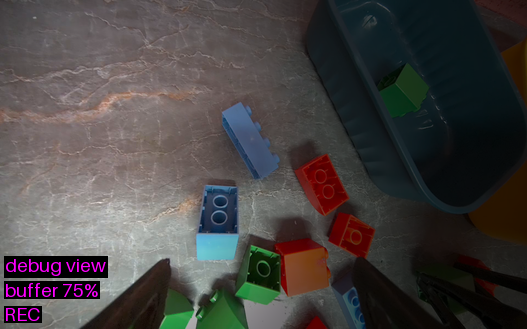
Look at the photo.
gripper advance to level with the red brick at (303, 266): 4.4 cm
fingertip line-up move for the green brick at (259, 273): left 0.0 cm and down 6.3 cm
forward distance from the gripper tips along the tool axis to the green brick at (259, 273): 4.1 cm
